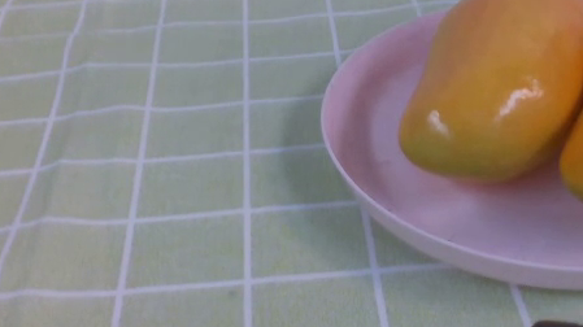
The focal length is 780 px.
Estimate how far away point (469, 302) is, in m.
0.273
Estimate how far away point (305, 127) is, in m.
0.359
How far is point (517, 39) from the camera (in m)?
0.295
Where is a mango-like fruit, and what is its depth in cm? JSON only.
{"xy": [497, 96], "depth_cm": 28.5}
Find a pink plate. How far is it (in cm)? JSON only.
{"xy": [523, 232], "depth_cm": 29.5}
